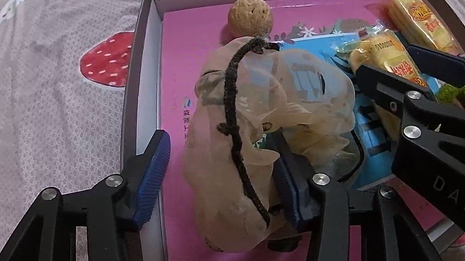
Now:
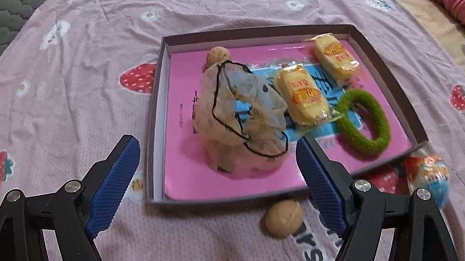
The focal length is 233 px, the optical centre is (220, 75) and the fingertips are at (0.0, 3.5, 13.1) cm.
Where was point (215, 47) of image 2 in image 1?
out of view
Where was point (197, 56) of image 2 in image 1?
[209, 14]
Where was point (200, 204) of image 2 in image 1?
out of view
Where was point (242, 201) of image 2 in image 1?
out of view
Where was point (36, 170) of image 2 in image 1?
out of view
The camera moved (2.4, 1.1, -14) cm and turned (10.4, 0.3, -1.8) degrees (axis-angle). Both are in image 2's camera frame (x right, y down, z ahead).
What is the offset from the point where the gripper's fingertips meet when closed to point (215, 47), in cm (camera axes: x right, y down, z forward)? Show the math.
In image 1: out of view, so can't triangulate
Estimated depth ≈ 30.9 cm
Right of the camera = (x - centre x) × depth / focal length = (215 - 220) × 30.9 / 233 = -0.7 cm
Down from the camera = (y - centre y) × depth / focal length = (47 - 75) × 30.9 / 233 = -3.7 cm
From the fingertips = (right, down, depth) - fingertips = (-0.7, -3.7, 30.9) - (0.0, 3.5, 13.1) = (-0.7, -7.2, 17.8) cm
Between the fingers? no
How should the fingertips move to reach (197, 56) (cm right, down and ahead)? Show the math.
In image 1: (209, 14)
Lens distortion: small
With the camera's turn undone = (209, 14) rotated by (-10.4, -0.3, 1.8) degrees = (209, 57)
Shift in x = 209 - 197 = 12 px
Pixels from centre = 209 - 220 = -11 px
Depth = (focal length × move right - pixels from centre × move ahead) / shift = (233 × 2.4 - (-11) × (-14)) / 12 = (559.2 - 154) / 12 = 405.2 / 12 = 33.8 cm
Right of the camera = (x - centre x) × depth / focal length = (197 - 220) × 33.8 / 233 = -3.3 cm
Down from the camera = (y - centre y) × depth / focal length = (56 - 75) × 33.8 / 233 = -2.8 cm
From the fingertips = (right, down, depth) - fingertips = (-3.3, -2.8, 33.8) - (0.0, 3.5, 13.1) = (-3.3, -6.3, 20.7) cm
Between the fingers? no
